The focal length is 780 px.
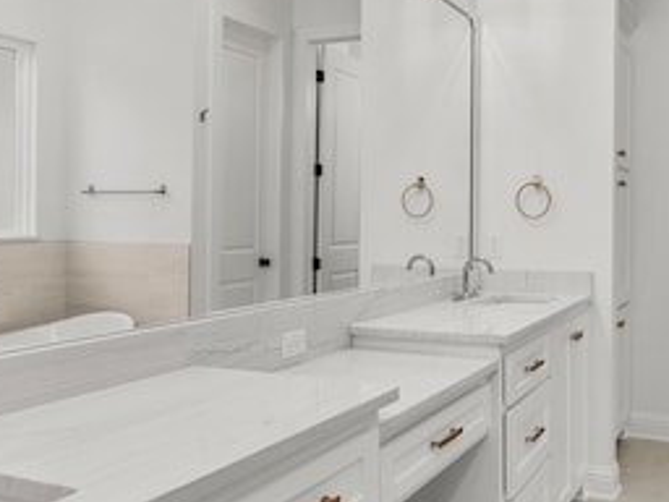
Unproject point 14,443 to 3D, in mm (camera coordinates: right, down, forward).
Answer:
(-448, 272, 1177)

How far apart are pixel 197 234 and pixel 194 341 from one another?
24cm

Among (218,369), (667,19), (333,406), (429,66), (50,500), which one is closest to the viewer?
(50,500)

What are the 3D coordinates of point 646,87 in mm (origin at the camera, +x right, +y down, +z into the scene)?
(1669, -869, 3940)

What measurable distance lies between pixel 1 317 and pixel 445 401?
1.00 metres

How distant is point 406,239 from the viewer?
9.37 feet

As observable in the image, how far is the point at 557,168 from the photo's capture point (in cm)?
326

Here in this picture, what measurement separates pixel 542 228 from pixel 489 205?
0.85ft

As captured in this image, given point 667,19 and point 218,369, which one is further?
point 667,19

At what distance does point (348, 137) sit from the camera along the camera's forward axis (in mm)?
2452

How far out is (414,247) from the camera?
9.58 ft

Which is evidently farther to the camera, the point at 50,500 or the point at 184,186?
the point at 184,186

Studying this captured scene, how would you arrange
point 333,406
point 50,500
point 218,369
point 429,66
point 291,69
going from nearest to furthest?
point 50,500 → point 333,406 → point 218,369 → point 291,69 → point 429,66

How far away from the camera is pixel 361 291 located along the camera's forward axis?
2.50 meters

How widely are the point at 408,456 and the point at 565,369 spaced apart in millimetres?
1372

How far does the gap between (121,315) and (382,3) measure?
58.4 inches

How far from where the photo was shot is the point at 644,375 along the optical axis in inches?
156

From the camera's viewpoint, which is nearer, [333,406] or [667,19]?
[333,406]

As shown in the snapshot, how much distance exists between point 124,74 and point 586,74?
87.2 inches

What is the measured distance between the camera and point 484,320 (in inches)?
100

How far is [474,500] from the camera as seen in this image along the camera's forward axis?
2.17 meters

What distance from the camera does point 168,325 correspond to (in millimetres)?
1726

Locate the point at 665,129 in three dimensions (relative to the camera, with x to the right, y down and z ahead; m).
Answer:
(1.74, -0.64, 3.89)
